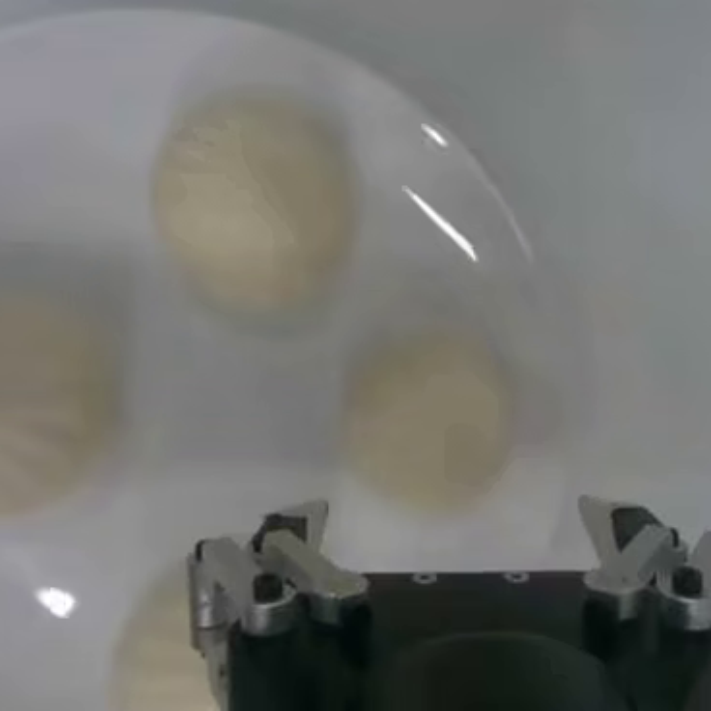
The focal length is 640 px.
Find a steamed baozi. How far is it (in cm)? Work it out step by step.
Pixel: (254, 203)
Edge pixels: (253, 97), (253, 315)
Size in the image = 315 − 97 = 218 px
Physical size ≈ 9.0 cm
Distance = focal length × physical size ÷ size in the image = 640 × 9.0 ÷ 218 = 26.4 cm
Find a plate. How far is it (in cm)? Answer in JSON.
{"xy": [555, 366], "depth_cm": 32.4}
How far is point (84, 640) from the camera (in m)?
0.240
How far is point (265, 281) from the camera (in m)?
0.271
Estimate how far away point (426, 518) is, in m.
0.296
